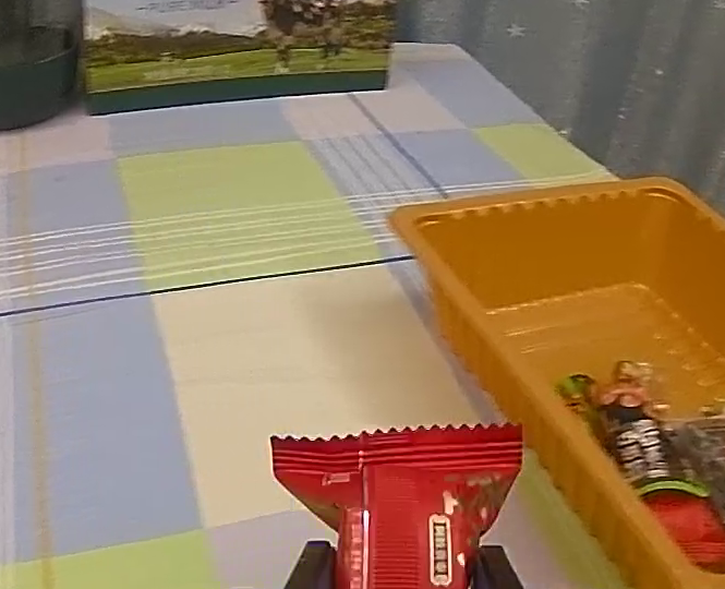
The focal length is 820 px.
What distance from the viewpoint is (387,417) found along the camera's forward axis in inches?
15.91

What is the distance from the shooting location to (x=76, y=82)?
0.668 m

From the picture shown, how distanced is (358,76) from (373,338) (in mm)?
353

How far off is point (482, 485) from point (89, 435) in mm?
276

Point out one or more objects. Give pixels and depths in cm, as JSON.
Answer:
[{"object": "red packet", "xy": [403, 548], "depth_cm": 13.4}]

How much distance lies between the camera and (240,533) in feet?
1.105

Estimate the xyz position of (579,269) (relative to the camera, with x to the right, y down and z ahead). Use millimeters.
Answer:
(135, -16, 497)

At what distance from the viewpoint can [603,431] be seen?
1.234 feet

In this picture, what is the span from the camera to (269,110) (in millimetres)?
687

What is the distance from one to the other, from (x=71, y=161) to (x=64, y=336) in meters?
0.209

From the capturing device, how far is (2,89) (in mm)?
603

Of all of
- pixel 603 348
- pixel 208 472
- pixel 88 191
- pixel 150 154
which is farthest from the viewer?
pixel 150 154

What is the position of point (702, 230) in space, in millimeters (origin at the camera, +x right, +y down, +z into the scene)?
(213, -43, 481)

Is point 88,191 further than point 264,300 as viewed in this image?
Yes

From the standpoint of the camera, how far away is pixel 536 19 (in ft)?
3.202

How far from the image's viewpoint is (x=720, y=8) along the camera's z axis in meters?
1.089

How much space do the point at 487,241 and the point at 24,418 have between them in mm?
269

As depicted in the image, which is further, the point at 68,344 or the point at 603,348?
the point at 603,348
